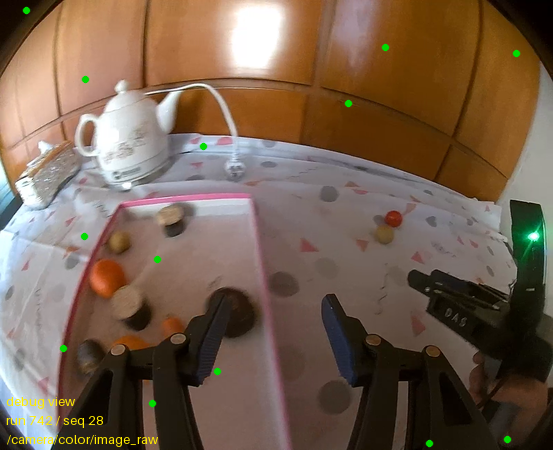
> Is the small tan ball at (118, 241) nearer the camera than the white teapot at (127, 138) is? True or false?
true
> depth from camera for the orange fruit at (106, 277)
about 15.0 centimetres
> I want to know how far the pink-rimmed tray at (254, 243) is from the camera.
about 22.3 centimetres
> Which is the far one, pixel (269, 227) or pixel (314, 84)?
pixel (314, 84)
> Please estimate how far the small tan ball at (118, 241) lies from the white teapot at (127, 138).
about 18.6 centimetres
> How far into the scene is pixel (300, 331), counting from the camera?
about 17.7 centimetres
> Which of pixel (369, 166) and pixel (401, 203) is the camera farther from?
pixel (369, 166)
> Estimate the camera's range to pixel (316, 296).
about 20.5 centimetres
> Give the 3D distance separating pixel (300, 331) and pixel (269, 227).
about 13.5 centimetres
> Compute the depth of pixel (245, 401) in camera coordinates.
about 12.5 centimetres
